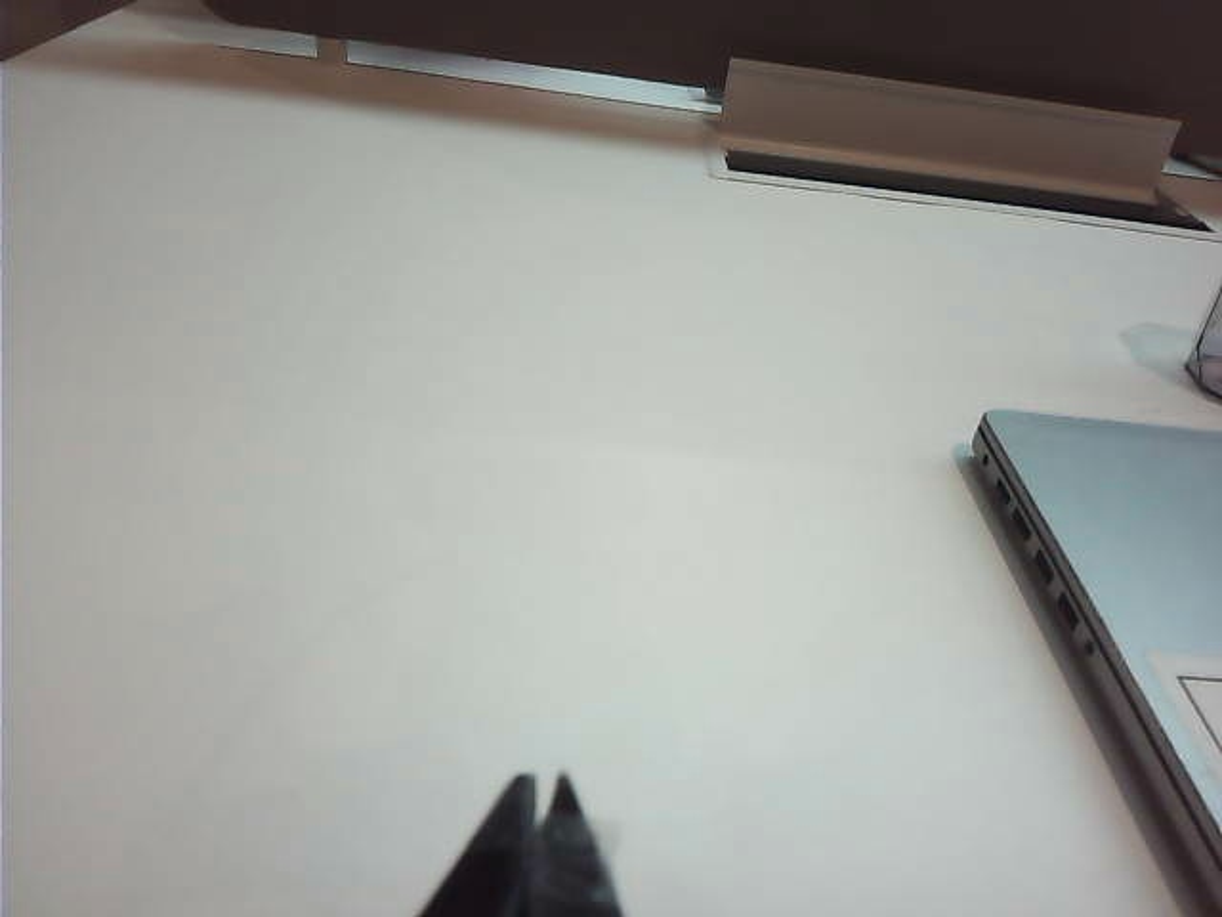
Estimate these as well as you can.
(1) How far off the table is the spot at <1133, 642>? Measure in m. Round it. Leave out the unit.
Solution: 0.02
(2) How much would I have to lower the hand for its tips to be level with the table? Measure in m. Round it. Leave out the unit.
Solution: 0.12
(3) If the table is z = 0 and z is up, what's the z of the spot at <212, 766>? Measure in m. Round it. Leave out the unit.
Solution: 0.00
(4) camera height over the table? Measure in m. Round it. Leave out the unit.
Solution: 0.21
